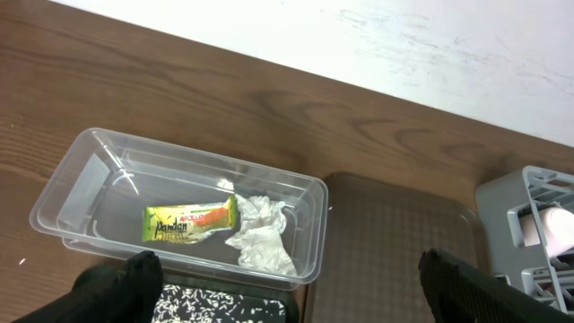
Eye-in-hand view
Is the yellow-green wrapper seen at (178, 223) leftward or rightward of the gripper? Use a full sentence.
Aligning the TCP with the yellow-green wrapper seen at (178, 223) requires a shift to the left.
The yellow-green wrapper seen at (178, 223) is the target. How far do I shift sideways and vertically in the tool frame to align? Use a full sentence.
Aligning the claw with the yellow-green wrapper seen at (178, 223) in the gripper frame takes 0.157 meters to the left and 0.188 meters down.
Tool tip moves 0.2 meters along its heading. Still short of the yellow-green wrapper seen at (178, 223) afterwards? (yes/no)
yes
